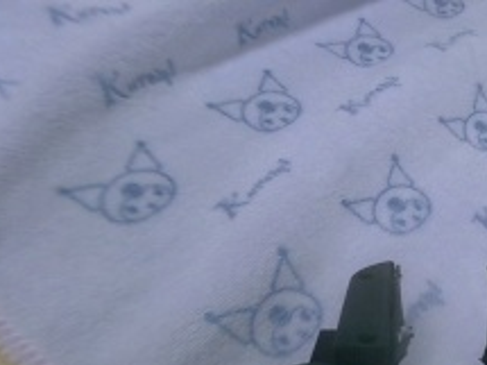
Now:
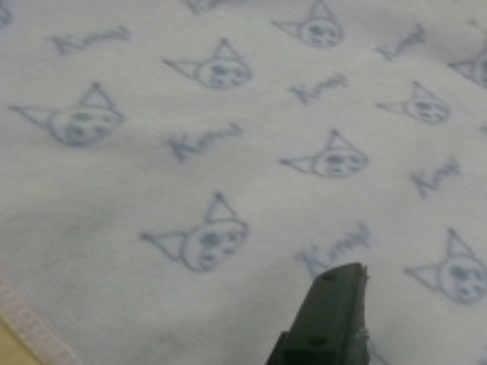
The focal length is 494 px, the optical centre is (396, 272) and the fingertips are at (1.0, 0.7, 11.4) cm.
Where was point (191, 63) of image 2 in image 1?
[236, 103]
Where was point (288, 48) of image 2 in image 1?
[336, 71]
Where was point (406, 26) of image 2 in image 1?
[455, 30]
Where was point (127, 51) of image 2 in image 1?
[171, 96]
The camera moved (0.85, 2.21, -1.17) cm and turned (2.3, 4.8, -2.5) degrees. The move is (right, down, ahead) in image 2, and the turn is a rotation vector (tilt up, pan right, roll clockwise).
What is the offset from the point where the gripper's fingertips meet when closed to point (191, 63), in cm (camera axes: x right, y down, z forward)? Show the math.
Match in image 1: (236, 103)
Lens distortion: small
Without the rotation = (236, 103) rotated by (-2.3, -4.8, 2.5) degrees = (199, 112)
Shift in y = 112 - 63 = 49 px
Pixels from centre = 112 - 272 = -160 px
Depth = (focal length * move down - pixels from centre * move ahead) / shift = (494 * 2.21 - (-160) * (-1.17)) / 49 = (1091.74 - 187.2) / 49 = 904.54 / 49 = 18.5 cm
Right of the camera = (x - centre x) * depth / focal length = (191 - 396) * 18.5 / 494 = -7.7 cm
Down from the camera = (y - centre y) * depth / focal length = (63 - 272) * 18.5 / 494 = -7.8 cm
Offset = (right, down, depth) - fingertips = (-7.7, -7.8, 18.5) - (1.0, 0.7, 11.4) = (-8.7, -8.5, 7.1) cm
Between the fingers? no
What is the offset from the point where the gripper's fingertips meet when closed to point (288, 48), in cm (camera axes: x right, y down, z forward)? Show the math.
Match in image 1: (336, 71)
Lens distortion: small
Without the rotation = (336, 71) rotated by (-2.3, -4.8, 2.5) degrees = (303, 88)
Shift in y = 88 - 48 = 40 px
Pixels from centre = 88 - 272 = -184 px
Depth = (focal length * move down - pixels from centre * move ahead) / shift = (494 * 2.21 - (-184) * (-1.17)) / 40 = (1091.74 - 215.28) / 40 = 876.46 / 40 = 21.9 cm
Right of the camera = (x - centre x) * depth / focal length = (288 - 396) * 21.9 / 494 = -4.8 cm
Down from the camera = (y - centre y) * depth / focal length = (48 - 272) * 21.9 / 494 = -9.9 cm
Offset = (right, down, depth) - fingertips = (-4.8, -9.9, 21.9) - (1.0, 0.7, 11.4) = (-5.8, -10.6, 10.5) cm
Between the fingers? no
